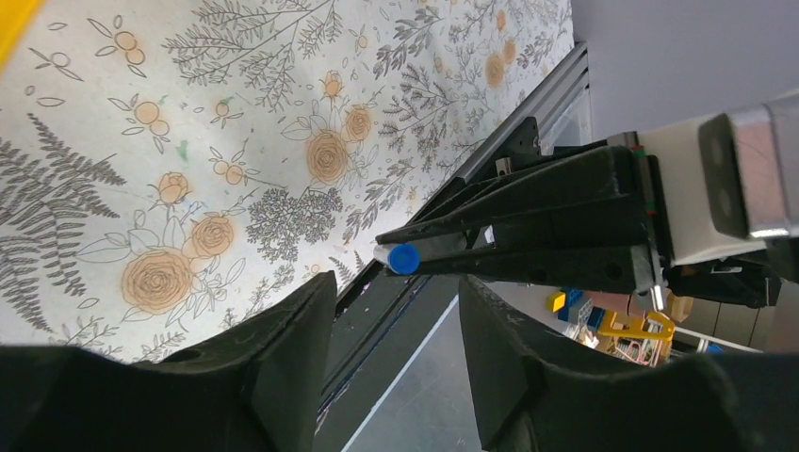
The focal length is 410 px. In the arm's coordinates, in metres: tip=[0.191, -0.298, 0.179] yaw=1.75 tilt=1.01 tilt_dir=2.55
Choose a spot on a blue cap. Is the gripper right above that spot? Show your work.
Blue cap: at (403, 256)
Where the gripper would land: (204, 221)
Error right in the image: about 0.021 m
Error up in the image: about 0.002 m
Image right, in the arm's axes = (cos(yaw), sin(yaw)) = (cos(1.75), sin(1.75)) = (-0.178, 0.984)
Image up, in the arm's axes = (-sin(yaw), cos(yaw)) = (-0.984, -0.178)
Move = error right * image right + error up * image up = 0.021 * (-0.178, 0.984) + 0.002 * (-0.984, -0.178) = (-0.006, 0.020) m
Target = tip + move = (0.191, -0.298) + (-0.006, 0.020) = (0.185, -0.278) m
Length of the move = sqrt((-0.006)^2 + 0.020^2) = 0.021 m
Lined up (within 0.02 m)? 0.021 >= 0.02, so no
